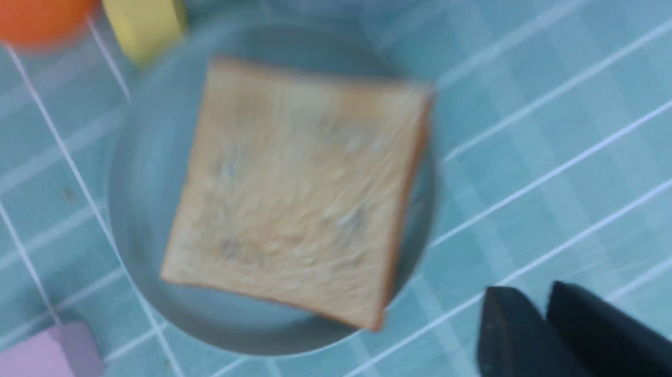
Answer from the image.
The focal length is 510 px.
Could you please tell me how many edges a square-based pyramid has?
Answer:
Eight edges
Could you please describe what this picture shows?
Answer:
A slice of bread sits on a round plate on a teal surface with white lines, with a few colourful objects partly in view at the edges and a dark gripper in the bottom right corner.
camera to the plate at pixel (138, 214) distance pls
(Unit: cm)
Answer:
About 27.5 centimeters
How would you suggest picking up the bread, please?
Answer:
Please grip it gently by its edges so that it isn't squashed or torn.
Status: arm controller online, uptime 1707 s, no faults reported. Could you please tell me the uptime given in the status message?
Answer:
1707 s
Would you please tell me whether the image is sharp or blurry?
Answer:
The image is rather blurry, with soft edges throughout.
